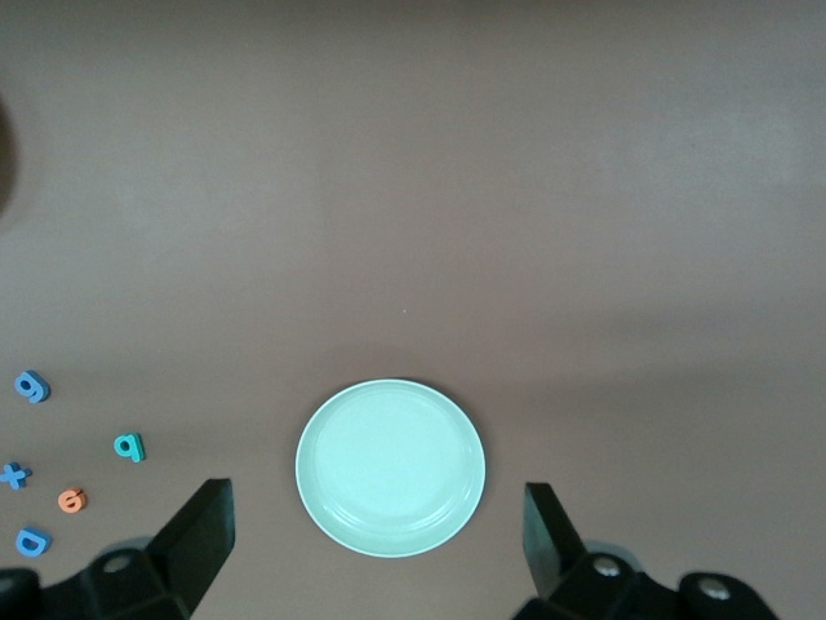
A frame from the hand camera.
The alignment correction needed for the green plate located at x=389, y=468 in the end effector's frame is 1.5 cm to the left and 15.3 cm down.
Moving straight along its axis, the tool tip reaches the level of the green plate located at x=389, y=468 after 36.4 cm.
